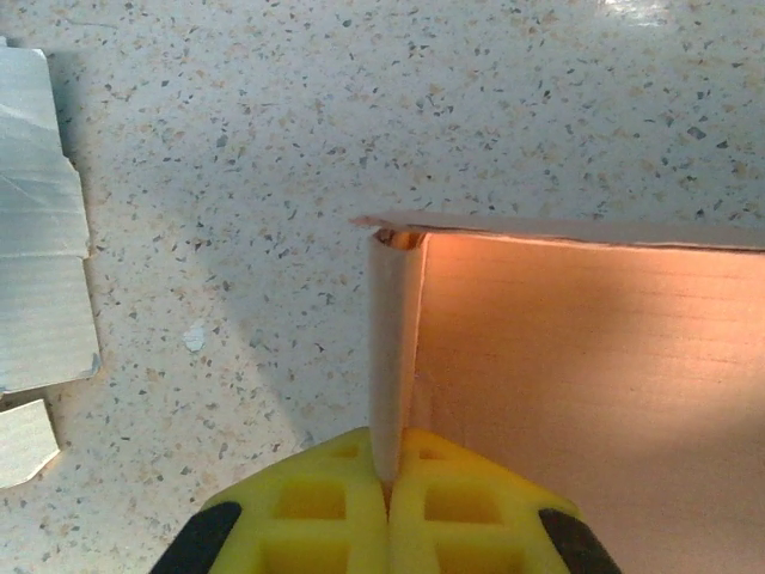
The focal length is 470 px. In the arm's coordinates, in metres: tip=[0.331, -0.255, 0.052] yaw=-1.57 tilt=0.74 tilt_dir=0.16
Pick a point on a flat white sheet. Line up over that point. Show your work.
Flat white sheet: pixel (41, 226)
Spot straight below the gripper: (410, 442)
Offset right in the image: about -0.127 m
Offset up in the image: about 0.070 m
Image right, in the arm's axes = (cos(yaw), sin(yaw)) = (cos(-1.57), sin(-1.57)) = (0.001, -1.000)
Image up, in the arm's axes = (-sin(yaw), cos(yaw)) = (1.000, 0.001)
Move = offset right * image right + offset up * image up = -0.127 * (0.001, -1.000) + 0.070 * (1.000, 0.001) = (0.070, 0.127) m
Goal = tip + move = (0.331, -0.255) + (0.070, 0.127) = (0.401, -0.128) m
Length of the move = sqrt(0.070^2 + 0.127^2) = 0.145 m
Already lined up (within 0.02 m)? 0.145 >= 0.02, so no
